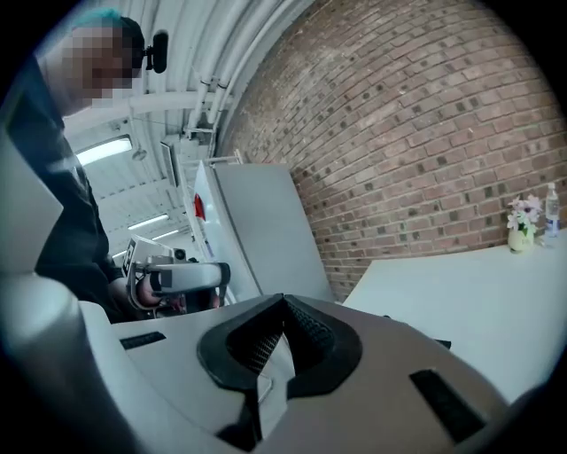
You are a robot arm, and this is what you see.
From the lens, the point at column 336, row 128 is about 602 mm away.
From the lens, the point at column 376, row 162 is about 524 mm away.
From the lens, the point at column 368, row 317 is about 63 mm away.
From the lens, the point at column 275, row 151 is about 986 mm away.
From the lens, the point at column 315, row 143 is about 723 mm away.
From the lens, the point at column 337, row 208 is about 770 mm away.
